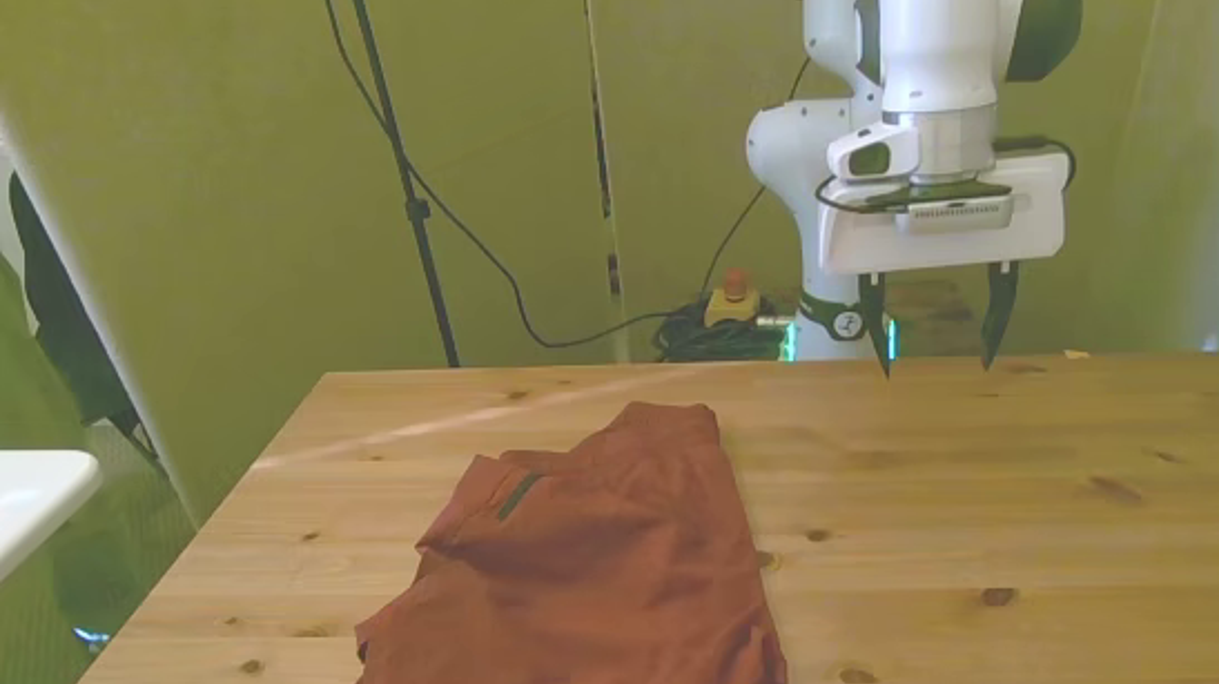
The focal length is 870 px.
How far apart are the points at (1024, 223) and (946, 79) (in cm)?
13.7
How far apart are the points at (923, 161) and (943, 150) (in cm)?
1.6
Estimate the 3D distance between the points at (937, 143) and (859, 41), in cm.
11.9
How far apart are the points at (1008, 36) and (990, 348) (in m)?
0.248
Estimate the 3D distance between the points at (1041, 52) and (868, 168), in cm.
17.8
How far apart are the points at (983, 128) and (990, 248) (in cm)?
9.9
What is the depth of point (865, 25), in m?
0.679
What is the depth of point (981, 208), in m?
0.693
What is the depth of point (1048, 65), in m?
0.705
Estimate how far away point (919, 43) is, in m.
0.620
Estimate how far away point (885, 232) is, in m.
0.701
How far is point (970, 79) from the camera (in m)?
0.630
